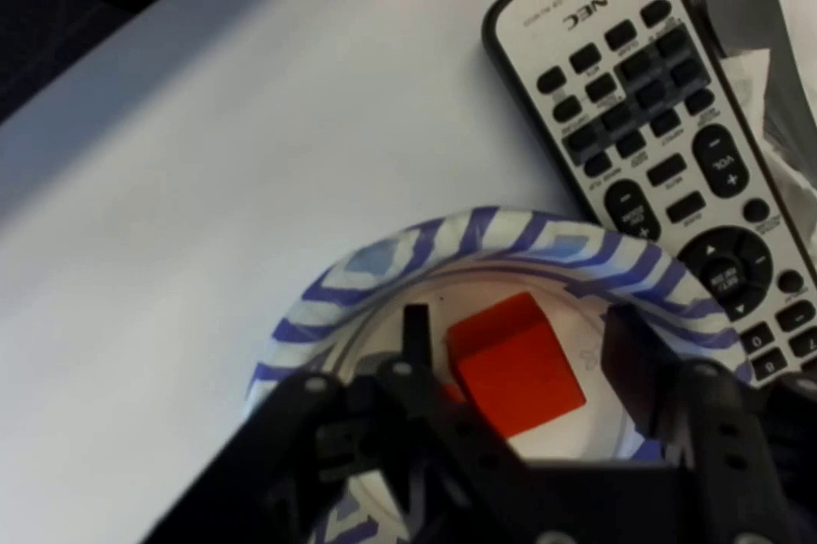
1. Let's figure out how wide the plain red block located at x=509, y=363 is. Answer in centimetres.
about 3.2 cm
2. Quick one: depth of the plain red block located at x=509, y=363 (centimetres)?
about 16.8 cm
